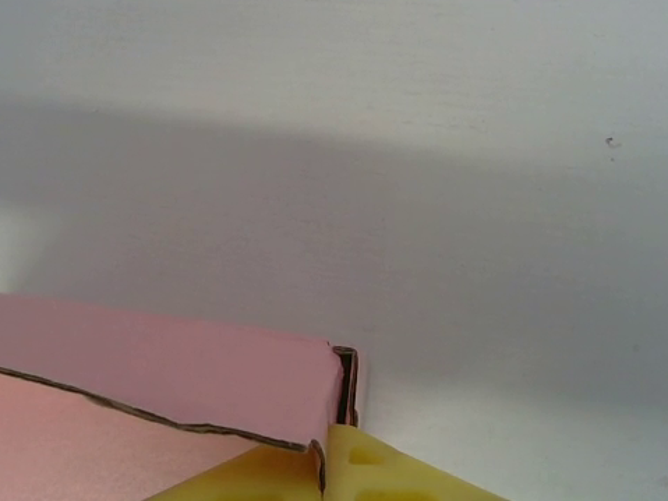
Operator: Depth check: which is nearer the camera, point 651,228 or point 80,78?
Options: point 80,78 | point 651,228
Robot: point 651,228
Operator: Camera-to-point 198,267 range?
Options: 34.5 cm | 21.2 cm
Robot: 21.2 cm
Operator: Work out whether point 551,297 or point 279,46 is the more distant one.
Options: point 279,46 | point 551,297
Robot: point 279,46
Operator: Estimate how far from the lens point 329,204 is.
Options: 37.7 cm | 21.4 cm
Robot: 21.4 cm
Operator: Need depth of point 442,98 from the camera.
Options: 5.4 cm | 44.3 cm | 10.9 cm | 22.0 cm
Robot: 22.0 cm
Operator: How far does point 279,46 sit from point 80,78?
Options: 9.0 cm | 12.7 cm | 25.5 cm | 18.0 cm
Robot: 9.0 cm
